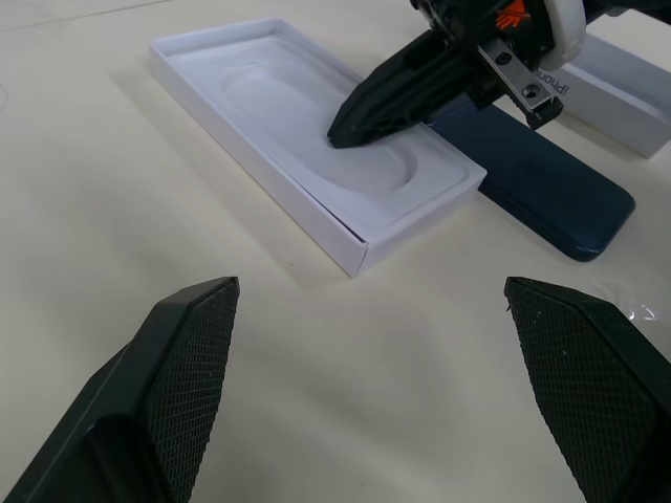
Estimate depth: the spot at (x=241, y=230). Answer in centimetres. approx. 18 centimetres
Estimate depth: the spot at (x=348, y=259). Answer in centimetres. approx. 17 centimetres
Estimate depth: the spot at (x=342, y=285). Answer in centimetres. approx. 17 centimetres
